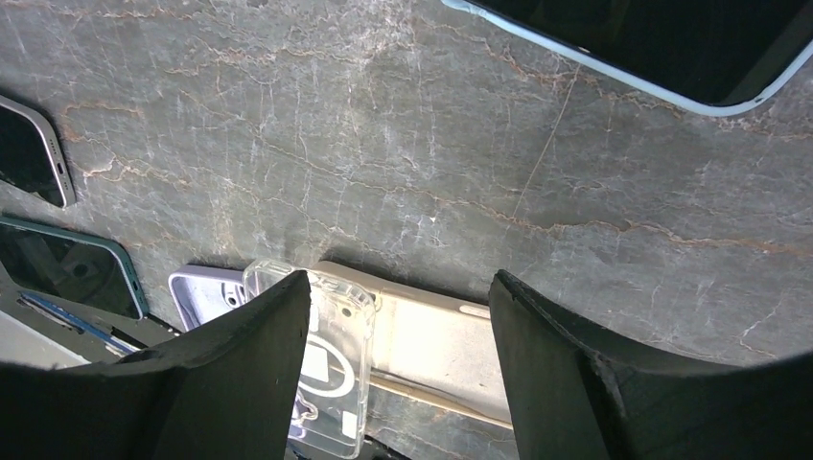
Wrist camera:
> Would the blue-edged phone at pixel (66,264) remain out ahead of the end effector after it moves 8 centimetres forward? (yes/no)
yes
